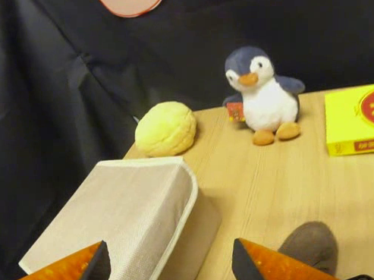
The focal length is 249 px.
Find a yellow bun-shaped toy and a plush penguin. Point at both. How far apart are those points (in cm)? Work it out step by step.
Yellow bun-shaped toy: at (166, 128), depth ≈ 59.4 cm
Plush penguin: at (265, 96), depth ≈ 47.8 cm
Gap in the image plane ≈ 21.6 cm
Depth gap = 59.4 − 47.8 = 11.6 cm
Straight-line distance = √(gap in the image plane² + depth gap²) = √(21.6² + 11.6²) = 24.5 cm
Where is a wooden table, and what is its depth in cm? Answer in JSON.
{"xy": [284, 179], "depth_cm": 42.6}
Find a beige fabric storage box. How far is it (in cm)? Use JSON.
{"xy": [124, 232], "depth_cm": 27.5}
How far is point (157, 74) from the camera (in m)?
0.912
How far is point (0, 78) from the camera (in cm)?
79.7
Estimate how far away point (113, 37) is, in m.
0.861
